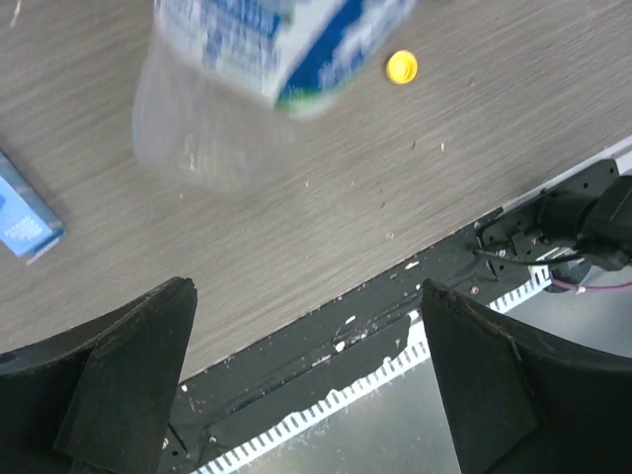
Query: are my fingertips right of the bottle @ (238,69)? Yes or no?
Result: Yes
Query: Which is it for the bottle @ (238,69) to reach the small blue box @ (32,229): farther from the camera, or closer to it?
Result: Farther
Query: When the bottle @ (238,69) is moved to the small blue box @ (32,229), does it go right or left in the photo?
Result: Left
